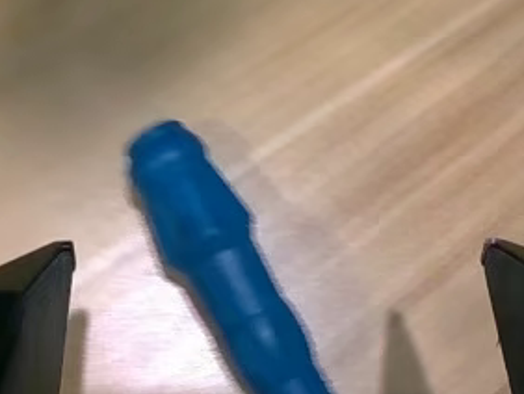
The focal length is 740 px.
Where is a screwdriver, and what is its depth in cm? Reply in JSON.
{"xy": [199, 222], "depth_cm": 15.2}
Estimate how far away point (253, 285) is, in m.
0.15
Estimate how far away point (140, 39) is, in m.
0.18
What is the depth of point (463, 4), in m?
0.19
